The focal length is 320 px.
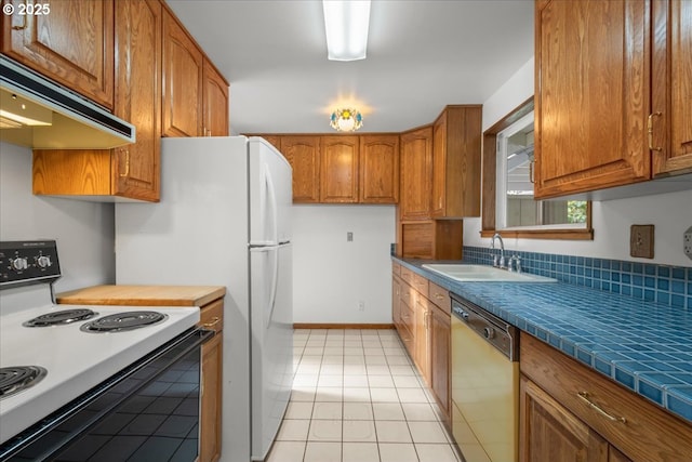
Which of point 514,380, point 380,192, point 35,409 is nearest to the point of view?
point 35,409

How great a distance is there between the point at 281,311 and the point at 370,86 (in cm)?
179

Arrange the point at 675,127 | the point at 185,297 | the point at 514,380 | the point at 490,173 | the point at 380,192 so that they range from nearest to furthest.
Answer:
the point at 675,127
the point at 514,380
the point at 185,297
the point at 490,173
the point at 380,192

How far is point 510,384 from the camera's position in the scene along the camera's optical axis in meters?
1.11

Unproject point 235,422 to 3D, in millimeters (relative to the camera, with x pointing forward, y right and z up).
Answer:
(1579, -554, -956)

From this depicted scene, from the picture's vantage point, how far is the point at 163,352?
102 centimetres

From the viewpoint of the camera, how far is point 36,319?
1.11m

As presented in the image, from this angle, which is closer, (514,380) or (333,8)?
(514,380)

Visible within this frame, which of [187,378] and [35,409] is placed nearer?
[35,409]

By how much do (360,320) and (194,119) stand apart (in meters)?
3.01

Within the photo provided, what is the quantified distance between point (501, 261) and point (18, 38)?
103 inches

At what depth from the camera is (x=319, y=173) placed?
12.3 feet

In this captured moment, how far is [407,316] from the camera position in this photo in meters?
3.07

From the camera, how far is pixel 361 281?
4.04 metres

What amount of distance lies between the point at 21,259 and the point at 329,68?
193cm

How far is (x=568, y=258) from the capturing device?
5.61 feet

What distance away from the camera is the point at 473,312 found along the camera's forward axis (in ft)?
4.66

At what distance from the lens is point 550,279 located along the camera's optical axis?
1744 mm

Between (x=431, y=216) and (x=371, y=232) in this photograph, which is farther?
(x=371, y=232)

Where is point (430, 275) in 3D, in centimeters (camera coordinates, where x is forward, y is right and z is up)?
(210, 56, -29)

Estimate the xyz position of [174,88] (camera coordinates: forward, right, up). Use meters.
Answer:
(1.73, -0.94, 0.78)

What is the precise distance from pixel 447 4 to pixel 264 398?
2186 millimetres

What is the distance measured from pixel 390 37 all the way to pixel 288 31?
0.59 m
